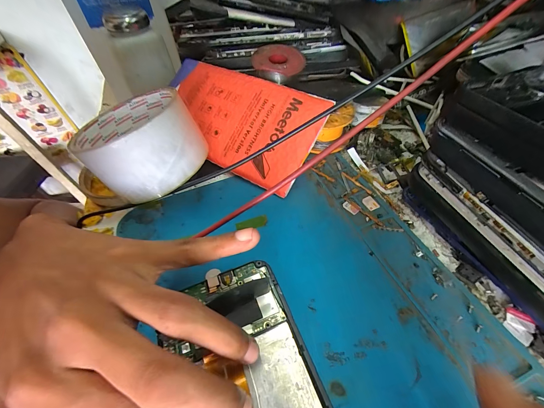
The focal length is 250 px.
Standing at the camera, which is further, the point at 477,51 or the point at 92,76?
the point at 92,76

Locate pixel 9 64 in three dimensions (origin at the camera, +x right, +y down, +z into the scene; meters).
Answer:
(-1.064, -0.565, 1.013)

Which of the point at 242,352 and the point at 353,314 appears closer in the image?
the point at 242,352

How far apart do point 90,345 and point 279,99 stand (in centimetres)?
20.0

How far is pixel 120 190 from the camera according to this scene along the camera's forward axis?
0.18 meters

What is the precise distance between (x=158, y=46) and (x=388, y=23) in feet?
0.79

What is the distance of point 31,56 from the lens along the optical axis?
3.370ft

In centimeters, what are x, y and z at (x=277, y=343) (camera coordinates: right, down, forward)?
(0.3, 7.4, 13.3)

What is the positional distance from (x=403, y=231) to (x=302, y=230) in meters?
0.07

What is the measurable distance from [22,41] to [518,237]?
1.54 metres

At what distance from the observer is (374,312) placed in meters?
0.14

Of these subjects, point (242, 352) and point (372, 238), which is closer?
point (242, 352)

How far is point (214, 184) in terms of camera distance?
22.1 cm

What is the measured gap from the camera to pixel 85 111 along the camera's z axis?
123.8cm

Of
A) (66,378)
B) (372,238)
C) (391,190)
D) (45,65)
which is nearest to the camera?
(66,378)

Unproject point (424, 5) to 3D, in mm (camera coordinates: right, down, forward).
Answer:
(149, -194, 244)

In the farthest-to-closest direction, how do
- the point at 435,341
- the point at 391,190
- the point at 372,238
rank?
the point at 391,190
the point at 372,238
the point at 435,341

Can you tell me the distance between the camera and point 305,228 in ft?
0.60

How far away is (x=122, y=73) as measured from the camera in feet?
0.93

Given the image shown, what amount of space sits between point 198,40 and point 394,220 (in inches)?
13.14

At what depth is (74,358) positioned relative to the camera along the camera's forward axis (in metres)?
0.10

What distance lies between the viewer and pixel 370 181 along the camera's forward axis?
20.6 centimetres

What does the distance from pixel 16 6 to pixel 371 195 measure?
53.67 inches
